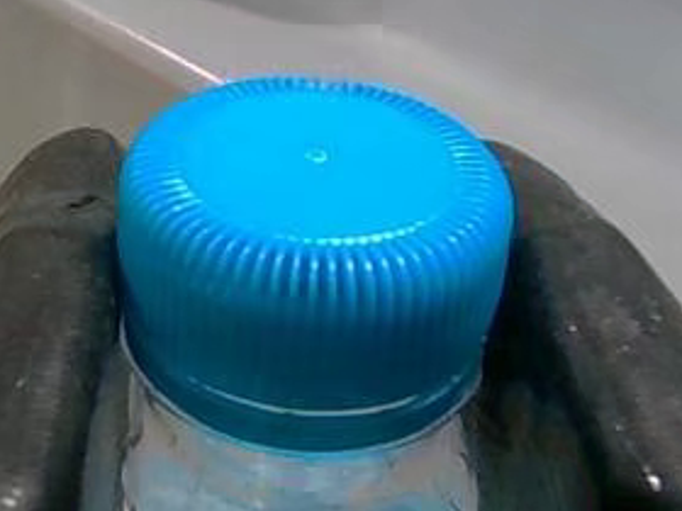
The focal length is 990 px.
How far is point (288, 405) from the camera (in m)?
0.068
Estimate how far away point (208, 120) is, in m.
0.082
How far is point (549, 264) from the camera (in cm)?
7.1
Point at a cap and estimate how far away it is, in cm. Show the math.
Position in the image: (315, 227)
Opposite edges: (119, 257), (506, 273)
Span in the image = sqrt((506 - 119)^2 + (273 - 257)^2) = 387 px
Physical span ≈ 2.8 cm
Depth = focal length * physical span / span in the image = 990 * 2.8 / 387 = 7.2 cm
